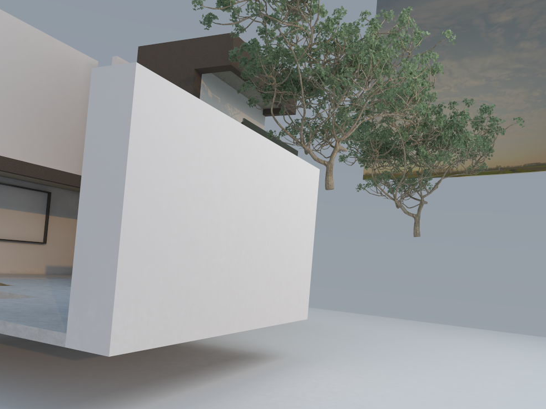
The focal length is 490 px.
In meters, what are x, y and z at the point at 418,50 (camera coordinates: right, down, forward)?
(6.25, -6.59, 21.76)

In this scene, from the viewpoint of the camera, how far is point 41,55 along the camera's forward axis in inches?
477

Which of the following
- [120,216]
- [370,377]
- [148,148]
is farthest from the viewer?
[370,377]

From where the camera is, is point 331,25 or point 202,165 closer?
point 202,165

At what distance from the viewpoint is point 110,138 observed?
160 inches

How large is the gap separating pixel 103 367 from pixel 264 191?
9.74 feet

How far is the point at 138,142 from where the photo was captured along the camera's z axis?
13.4 feet

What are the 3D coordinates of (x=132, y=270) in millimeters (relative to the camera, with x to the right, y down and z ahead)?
(-1157, 545, 4016)

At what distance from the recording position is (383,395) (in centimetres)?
569

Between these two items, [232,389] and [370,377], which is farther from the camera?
[370,377]

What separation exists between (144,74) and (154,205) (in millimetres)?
1084

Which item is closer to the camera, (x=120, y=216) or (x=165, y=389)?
(x=120, y=216)

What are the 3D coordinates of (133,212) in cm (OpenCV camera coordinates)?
(-114, 7, 403)

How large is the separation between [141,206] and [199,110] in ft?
4.06

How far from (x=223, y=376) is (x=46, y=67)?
378 inches

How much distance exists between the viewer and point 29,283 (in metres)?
8.48

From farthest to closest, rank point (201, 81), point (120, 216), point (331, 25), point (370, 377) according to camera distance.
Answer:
1. point (201, 81)
2. point (331, 25)
3. point (370, 377)
4. point (120, 216)

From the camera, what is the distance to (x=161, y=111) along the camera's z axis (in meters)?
4.34

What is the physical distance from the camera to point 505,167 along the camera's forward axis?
18.6 metres

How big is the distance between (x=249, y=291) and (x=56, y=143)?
346 inches

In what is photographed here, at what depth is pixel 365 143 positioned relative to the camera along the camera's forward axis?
16.1 metres

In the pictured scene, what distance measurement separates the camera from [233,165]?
5427 millimetres

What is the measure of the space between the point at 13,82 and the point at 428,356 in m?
10.7
